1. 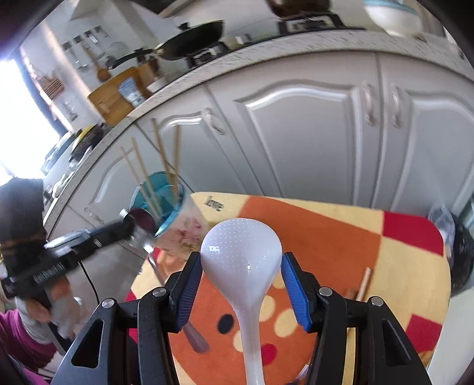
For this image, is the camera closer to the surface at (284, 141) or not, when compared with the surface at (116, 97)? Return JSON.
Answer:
{"answer": true}
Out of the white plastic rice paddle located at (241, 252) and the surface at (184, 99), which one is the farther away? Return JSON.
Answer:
{"answer": "surface at (184, 99)"}
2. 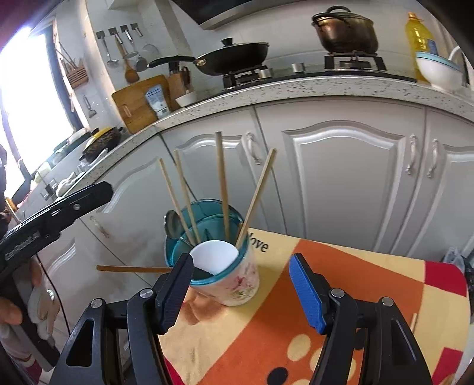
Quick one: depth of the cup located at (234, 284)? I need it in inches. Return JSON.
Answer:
{"answer_in": 8.5}
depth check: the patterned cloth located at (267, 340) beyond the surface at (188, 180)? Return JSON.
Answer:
{"answer": false}
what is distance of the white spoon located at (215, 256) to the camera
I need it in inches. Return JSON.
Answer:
{"answer_in": 7.5}
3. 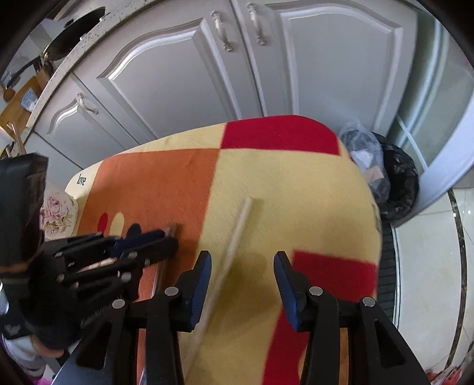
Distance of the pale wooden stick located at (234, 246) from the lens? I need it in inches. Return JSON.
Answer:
{"answer_in": 6.0}
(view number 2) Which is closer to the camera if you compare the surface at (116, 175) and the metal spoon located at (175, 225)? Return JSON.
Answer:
{"answer": "metal spoon located at (175, 225)"}
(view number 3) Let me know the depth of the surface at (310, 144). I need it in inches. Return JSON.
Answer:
{"answer_in": 6.7}
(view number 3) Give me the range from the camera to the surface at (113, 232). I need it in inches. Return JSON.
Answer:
{"answer_in": 7.8}
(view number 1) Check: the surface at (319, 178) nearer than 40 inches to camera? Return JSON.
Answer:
{"answer": true}
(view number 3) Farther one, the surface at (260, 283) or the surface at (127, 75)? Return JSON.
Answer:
{"answer": "surface at (127, 75)"}
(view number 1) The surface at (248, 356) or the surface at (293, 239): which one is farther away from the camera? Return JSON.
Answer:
{"answer": "surface at (293, 239)"}
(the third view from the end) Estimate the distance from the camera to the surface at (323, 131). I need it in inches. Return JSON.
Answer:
{"answer_in": 16.1}
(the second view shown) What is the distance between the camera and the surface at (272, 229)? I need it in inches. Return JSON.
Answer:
{"answer_in": 30.2}
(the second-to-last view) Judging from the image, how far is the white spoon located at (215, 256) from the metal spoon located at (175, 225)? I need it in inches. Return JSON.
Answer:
{"answer_in": 3.8}
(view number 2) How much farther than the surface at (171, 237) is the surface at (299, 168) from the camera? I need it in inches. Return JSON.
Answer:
{"answer_in": 9.7}
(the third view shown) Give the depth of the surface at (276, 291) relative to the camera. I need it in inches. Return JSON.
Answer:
{"answer_in": 5.1}
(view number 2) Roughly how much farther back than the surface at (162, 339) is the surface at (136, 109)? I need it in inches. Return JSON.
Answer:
{"answer_in": 19.7}
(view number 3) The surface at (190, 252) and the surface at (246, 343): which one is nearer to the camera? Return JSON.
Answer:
{"answer": "surface at (246, 343)"}
